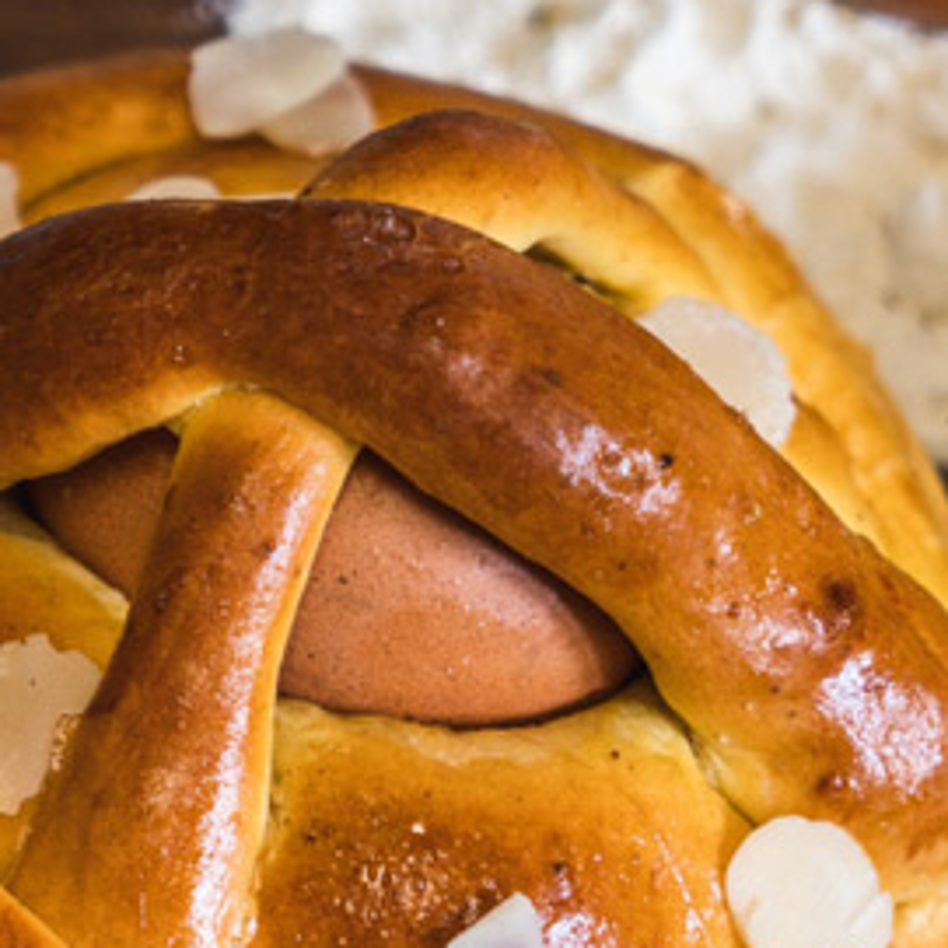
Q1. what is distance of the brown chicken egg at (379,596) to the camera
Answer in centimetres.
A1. Approx. 33.8 cm

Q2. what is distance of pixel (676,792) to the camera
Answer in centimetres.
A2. Approx. 33.9 cm

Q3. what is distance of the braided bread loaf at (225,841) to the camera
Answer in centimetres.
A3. Approx. 32.8 cm

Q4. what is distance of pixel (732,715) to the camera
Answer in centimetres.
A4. Approx. 33.7 cm

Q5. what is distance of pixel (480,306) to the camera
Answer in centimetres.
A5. Approx. 33.1 cm

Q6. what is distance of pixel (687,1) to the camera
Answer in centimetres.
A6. Approx. 42.6 cm

